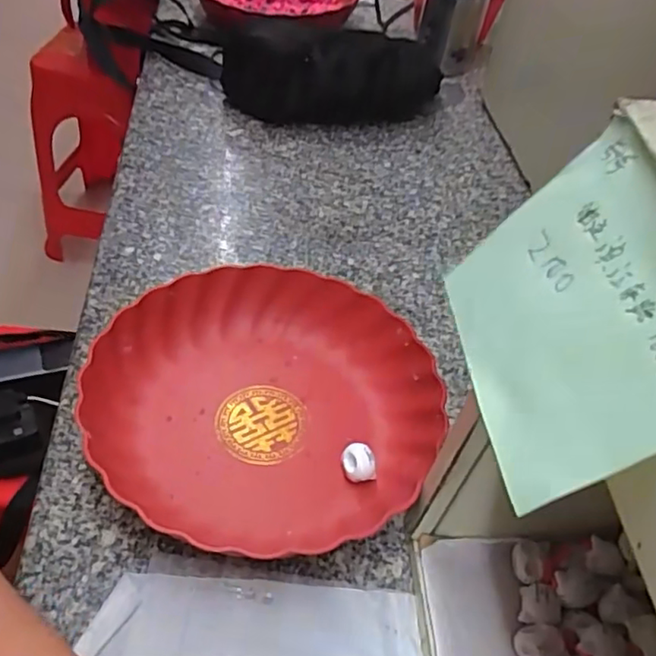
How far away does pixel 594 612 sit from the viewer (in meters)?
0.332

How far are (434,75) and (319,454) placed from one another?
0.579 m

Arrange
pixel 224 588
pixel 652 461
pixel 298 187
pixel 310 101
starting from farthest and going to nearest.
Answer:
1. pixel 310 101
2. pixel 298 187
3. pixel 224 588
4. pixel 652 461

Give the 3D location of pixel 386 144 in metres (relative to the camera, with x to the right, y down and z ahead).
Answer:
(0.065, -0.210, 0.756)

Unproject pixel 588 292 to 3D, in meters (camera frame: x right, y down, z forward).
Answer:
(0.073, -0.009, 0.182)

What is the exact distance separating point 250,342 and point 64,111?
4.402ft

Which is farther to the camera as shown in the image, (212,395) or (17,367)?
(17,367)

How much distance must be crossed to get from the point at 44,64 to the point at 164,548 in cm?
147.4

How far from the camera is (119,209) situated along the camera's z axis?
0.616 m

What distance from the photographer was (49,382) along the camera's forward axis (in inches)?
27.90

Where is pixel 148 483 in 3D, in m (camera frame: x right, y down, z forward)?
(-0.123, 0.107, 0.390)

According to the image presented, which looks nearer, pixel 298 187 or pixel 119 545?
pixel 119 545

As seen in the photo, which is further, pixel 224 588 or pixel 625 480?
pixel 224 588

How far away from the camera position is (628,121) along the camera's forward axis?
19.0 centimetres

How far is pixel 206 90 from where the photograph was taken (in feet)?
2.691

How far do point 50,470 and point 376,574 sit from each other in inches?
9.11

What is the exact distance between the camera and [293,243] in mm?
605

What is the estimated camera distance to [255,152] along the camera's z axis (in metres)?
0.721

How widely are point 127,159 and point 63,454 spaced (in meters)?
0.403

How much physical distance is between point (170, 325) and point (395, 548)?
0.792 feet

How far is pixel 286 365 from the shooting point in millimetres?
484

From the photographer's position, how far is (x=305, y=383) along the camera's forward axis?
46.9 cm

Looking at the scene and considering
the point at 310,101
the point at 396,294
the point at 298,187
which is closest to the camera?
the point at 396,294
